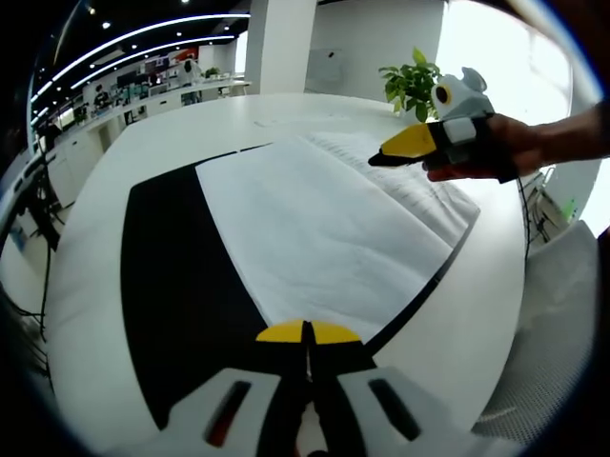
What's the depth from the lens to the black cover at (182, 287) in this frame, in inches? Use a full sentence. Seen from the camera, the black cover at (182, 287) lies at a depth of 5.0 inches.
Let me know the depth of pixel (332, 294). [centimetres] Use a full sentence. Pixel (332, 294) is at a depth of 13.8 centimetres.
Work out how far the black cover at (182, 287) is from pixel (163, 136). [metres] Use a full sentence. The distance from the black cover at (182, 287) to pixel (163, 136) is 0.447 metres.
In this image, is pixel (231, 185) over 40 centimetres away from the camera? No
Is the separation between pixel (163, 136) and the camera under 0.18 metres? No
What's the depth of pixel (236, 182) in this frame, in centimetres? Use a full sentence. The depth of pixel (236, 182) is 22.7 centimetres.
